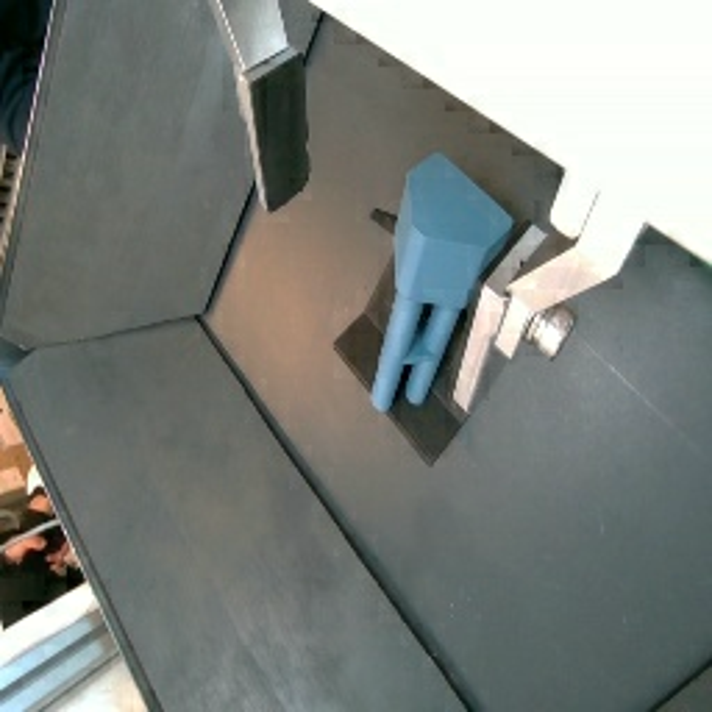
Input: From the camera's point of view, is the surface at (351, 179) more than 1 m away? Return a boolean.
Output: false
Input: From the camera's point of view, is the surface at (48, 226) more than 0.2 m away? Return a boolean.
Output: true
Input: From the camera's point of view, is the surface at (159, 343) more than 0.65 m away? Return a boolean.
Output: false
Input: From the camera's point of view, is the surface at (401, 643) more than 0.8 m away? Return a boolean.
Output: false
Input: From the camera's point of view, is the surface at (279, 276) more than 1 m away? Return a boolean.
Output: false
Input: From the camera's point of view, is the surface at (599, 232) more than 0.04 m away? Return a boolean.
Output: true
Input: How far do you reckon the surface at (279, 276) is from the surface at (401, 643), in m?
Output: 0.301
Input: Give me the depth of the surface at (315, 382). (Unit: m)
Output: 0.455
